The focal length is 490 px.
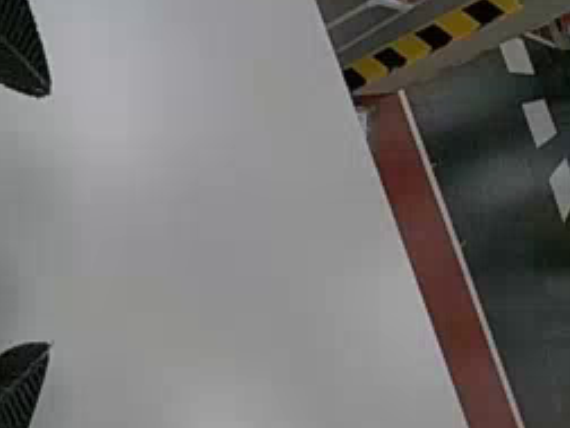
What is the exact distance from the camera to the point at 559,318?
4.569 meters

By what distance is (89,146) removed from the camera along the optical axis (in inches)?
9.84

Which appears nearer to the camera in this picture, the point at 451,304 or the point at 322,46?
the point at 322,46

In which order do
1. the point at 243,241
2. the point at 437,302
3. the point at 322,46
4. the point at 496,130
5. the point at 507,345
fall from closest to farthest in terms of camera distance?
the point at 243,241, the point at 322,46, the point at 437,302, the point at 507,345, the point at 496,130

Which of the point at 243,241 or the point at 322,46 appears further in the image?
the point at 322,46

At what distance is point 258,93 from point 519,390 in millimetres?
3432

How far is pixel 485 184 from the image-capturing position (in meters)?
3.917

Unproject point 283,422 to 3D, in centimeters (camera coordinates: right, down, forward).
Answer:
(-0.1, 13.2, 31.0)

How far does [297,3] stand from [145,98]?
0.238 meters

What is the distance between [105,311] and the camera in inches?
9.17

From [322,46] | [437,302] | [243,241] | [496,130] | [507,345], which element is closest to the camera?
[243,241]

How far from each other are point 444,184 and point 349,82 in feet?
4.117

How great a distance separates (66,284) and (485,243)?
3.611 meters

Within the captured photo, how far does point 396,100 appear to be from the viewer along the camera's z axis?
9.693ft

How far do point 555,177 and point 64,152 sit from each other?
717.9cm

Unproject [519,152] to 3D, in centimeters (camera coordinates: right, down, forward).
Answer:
(238.0, -62.5, 521.4)

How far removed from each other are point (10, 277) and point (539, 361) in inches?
165.11

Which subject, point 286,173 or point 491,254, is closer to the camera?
point 286,173

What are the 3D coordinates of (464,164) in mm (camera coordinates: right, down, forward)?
(1288, -360, 3657)

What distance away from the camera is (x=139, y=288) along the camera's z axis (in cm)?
25.1

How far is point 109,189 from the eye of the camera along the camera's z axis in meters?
0.253

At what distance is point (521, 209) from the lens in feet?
15.033

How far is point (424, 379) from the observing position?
0.464m
